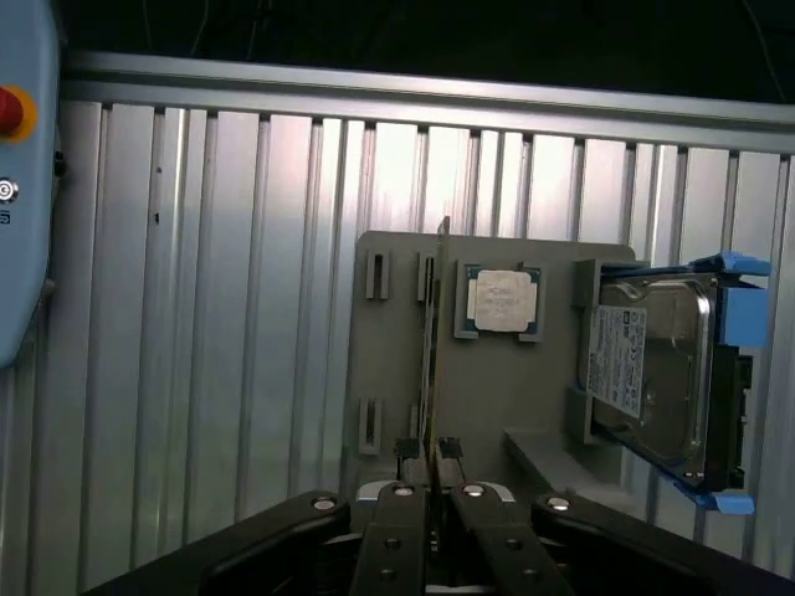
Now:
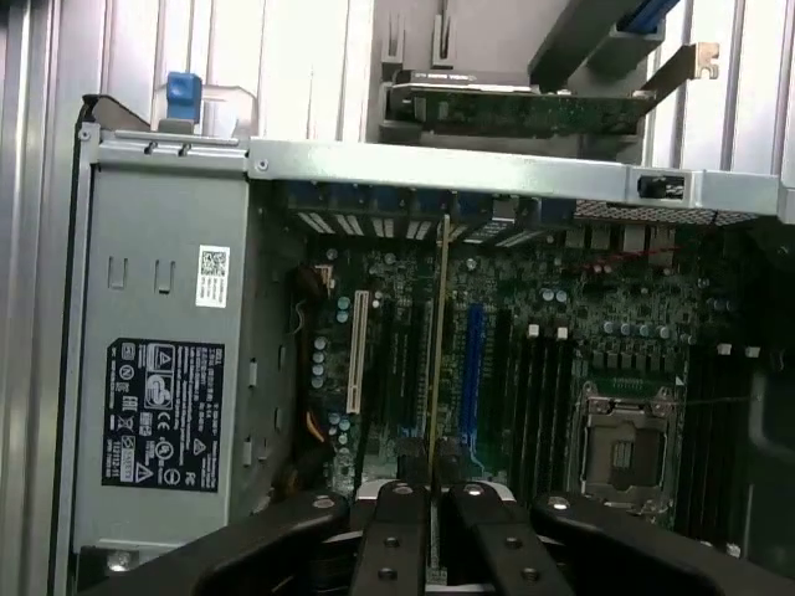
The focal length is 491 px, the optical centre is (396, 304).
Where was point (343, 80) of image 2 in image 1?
[319, 445]
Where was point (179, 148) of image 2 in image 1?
out of view
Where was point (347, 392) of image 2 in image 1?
out of view
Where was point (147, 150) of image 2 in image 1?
out of view
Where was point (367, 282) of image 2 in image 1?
out of view
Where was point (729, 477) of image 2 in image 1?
out of view
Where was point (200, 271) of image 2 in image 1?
out of view
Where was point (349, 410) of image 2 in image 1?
out of view
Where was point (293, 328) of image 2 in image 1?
out of view
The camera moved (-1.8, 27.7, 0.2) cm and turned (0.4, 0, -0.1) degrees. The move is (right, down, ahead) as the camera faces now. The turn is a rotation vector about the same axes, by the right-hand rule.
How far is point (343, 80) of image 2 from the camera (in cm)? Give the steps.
Same point in image 1: (319, 445)
Lens distortion: small
Without the rotation = (319, 445) rotated by (-0.4, 0, 0.1) degrees = (319, 449)
Disparity in y = 449 − 80 = 369 px
Pixels from centre = 449 − 304 = 145 px
Depth = (focal length × move down − pixels from centre × move ahead) ÷ disparity = (491 × 27.7 − 145 × 0.2) ÷ 369 = (13600.7 − 29) ÷ 369 = 13571.7 ÷ 369 = 36.8 cm
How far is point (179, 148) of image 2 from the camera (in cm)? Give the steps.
Same point in image 1: out of view, so can't triangulate
Estimated depth ≈ 20.6 cm
